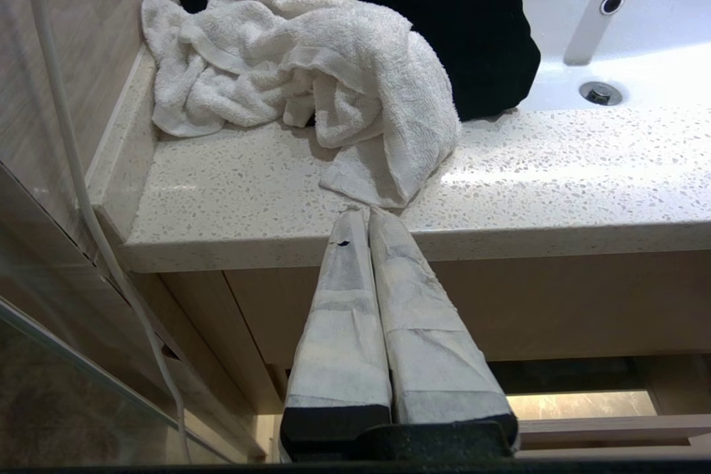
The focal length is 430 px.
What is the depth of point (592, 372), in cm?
85.7
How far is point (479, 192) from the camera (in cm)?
31.6
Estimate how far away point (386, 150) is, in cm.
29.6
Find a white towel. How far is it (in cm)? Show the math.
Position in the image: (253, 54)
Edges: (143, 23), (458, 133)
Span in the image = √((458 − 143)² + (133 − 23)²) = 334 px
Physical span ≈ 27.6 cm
Depth = focal length × physical span ÷ span in the image = 430 × 27.6 ÷ 334 = 35.5 cm
